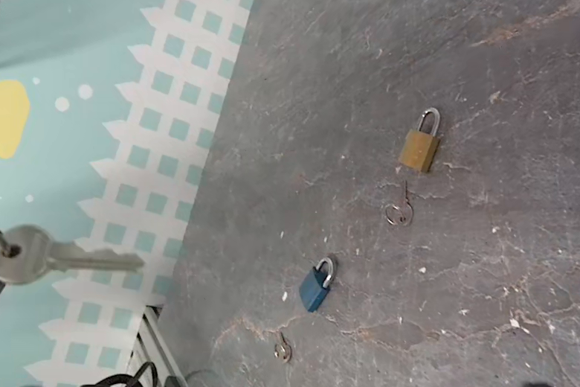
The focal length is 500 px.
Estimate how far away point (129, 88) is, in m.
0.803
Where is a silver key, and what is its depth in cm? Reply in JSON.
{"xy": [41, 257], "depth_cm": 15.0}
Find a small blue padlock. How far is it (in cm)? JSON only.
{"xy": [314, 291], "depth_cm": 40.8}
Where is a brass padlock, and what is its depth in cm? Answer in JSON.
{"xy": [418, 154], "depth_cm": 34.5}
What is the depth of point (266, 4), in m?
0.742
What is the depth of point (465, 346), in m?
0.280
